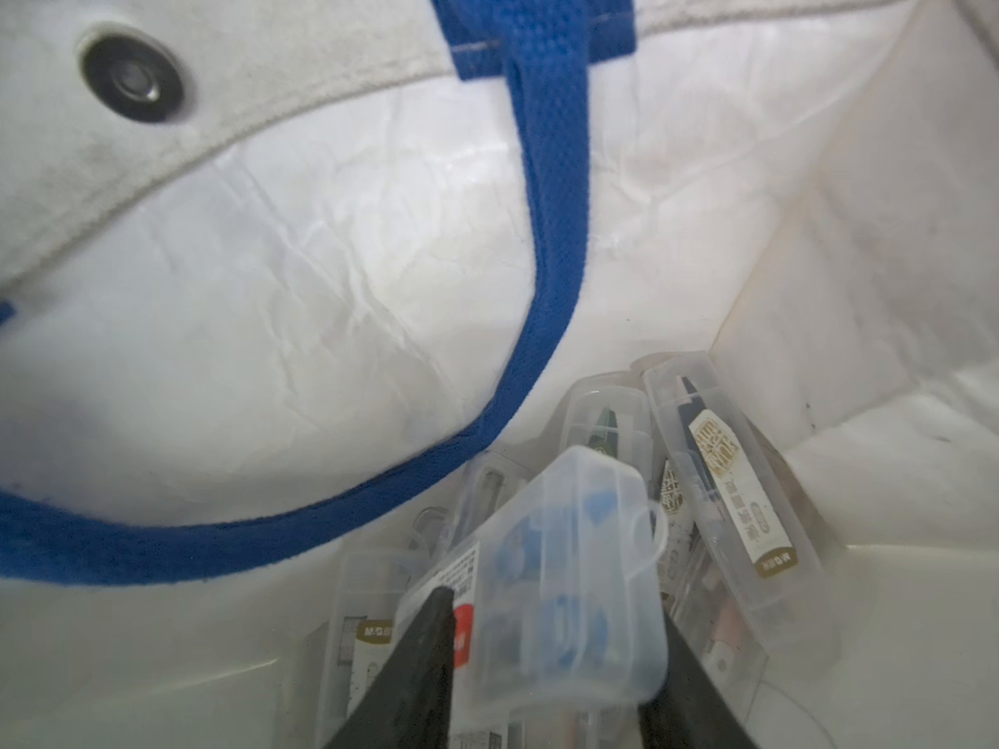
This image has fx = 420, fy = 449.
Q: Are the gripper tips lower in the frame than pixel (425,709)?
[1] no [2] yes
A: [1]
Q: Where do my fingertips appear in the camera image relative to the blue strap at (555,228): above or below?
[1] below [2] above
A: [1]
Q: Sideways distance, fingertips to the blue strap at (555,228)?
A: right 0.4 centimetres
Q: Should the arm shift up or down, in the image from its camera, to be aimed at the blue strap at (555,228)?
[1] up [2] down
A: [1]
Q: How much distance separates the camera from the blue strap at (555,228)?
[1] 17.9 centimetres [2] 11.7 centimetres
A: [2]
